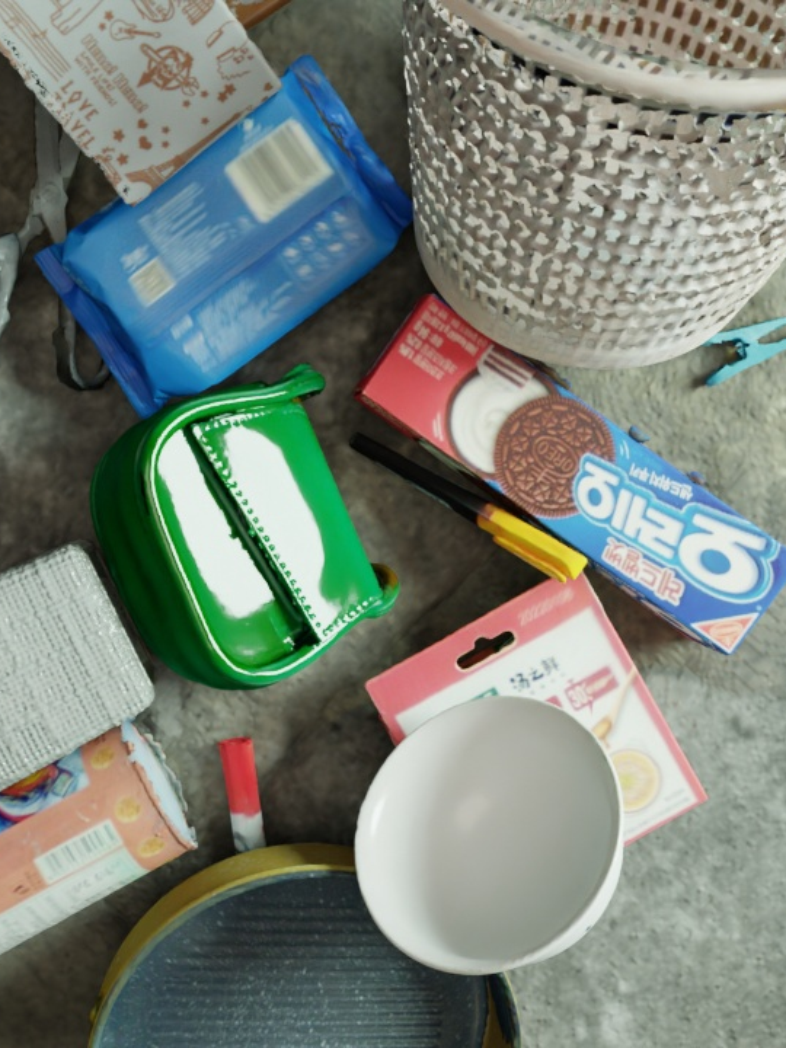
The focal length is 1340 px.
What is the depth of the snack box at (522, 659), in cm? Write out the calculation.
Edge pixels: (500, 605), (634, 842)
Real size across the line of sight ≈ 12.7 cm
Size in pixels = √((634 - 500)² + (842 - 605)²) = 272 px
Depth = focal length × real size / size in pixels = 1340 × 12.7 / 272 = 62.6 cm
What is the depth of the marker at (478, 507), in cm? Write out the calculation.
Edge pixels: (352, 436), (581, 574)
Real size across the line of sight ≈ 12.2 cm
Size in pixels = √((581 - 352)² + (574 - 436)²) = 267 px
Depth = focal length × real size / size in pixels = 1340 × 12.2 / 267 = 61.2 cm
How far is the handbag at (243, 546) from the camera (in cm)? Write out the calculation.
Edge pixels: (185, 399), (287, 679)
Real size across the line of sight ≈ 13.3 cm
Size in pixels = √((287 - 185)² + (679 - 399)²) = 298 px
Depth = focal length × real size / size in pixels = 1340 × 13.3 / 298 = 59.8 cm
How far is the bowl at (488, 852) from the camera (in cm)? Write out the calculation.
Edge pixels: (490, 695), (490, 975)
Real size across the line of sight ≈ 11.8 cm
Size in pixels = 975 - 695 = 280 px
Depth = focal length × real size / size in pixels = 1340 × 11.8 / 280 = 56.5 cm
